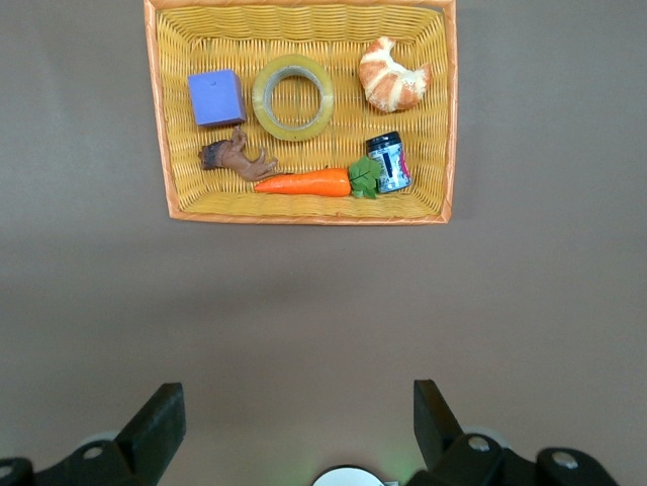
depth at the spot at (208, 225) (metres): 0.61
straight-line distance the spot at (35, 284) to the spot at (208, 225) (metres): 0.31
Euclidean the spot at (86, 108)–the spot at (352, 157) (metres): 0.40
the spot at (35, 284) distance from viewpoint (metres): 0.64
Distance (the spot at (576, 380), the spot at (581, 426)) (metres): 0.09
